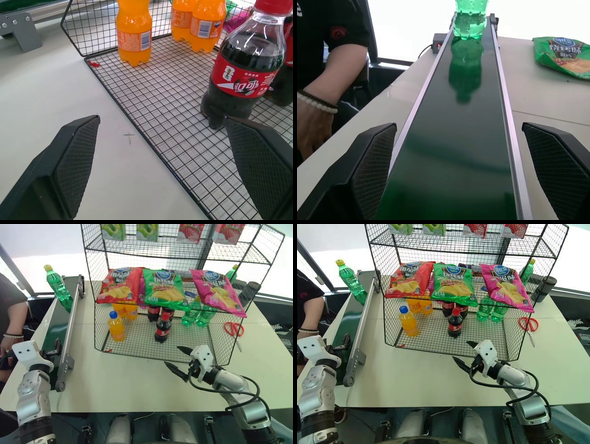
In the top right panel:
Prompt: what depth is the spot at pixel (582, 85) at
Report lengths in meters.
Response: 0.352 m

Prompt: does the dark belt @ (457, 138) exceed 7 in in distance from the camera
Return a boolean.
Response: false

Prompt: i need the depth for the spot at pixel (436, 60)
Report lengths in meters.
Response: 0.273 m

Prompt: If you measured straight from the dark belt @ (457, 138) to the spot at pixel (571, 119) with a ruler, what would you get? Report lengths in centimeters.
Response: 22.8 cm

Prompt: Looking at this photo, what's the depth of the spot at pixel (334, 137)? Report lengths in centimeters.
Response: 26.1 cm

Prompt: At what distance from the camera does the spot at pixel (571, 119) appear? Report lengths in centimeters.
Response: 28.1 cm

